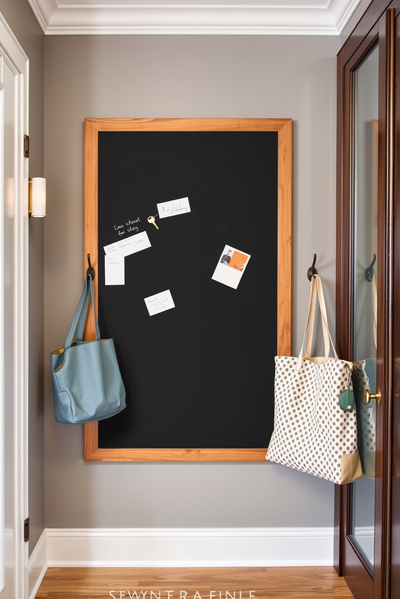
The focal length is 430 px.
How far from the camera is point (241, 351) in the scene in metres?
2.04

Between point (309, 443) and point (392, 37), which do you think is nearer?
point (392, 37)

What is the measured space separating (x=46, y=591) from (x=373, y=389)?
1.66 m

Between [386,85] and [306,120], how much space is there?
600 mm

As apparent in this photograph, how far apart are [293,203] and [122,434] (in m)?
1.38

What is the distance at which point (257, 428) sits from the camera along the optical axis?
2051 millimetres

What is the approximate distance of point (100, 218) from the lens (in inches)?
79.3

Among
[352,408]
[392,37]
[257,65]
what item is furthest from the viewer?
[257,65]

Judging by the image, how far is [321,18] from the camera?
1980 millimetres

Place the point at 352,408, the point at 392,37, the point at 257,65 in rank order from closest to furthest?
1. the point at 392,37
2. the point at 352,408
3. the point at 257,65

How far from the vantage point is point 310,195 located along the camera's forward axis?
80.4 inches

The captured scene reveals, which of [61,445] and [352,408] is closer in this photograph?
[352,408]

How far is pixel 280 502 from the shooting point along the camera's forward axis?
206cm

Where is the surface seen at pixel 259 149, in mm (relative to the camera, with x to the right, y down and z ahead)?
(279, -709, 2010)

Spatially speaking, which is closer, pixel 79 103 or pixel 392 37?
pixel 392 37

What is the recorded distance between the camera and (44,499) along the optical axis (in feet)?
6.70

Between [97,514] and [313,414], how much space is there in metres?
1.14

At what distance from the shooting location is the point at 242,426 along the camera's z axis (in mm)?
2047

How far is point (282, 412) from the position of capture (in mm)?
1902

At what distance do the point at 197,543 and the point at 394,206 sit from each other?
1.74 metres

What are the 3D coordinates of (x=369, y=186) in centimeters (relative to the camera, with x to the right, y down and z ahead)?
(68, -45, 170)

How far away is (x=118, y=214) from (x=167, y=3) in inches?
38.0

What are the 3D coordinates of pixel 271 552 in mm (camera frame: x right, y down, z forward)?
(342, 1219, 2049)
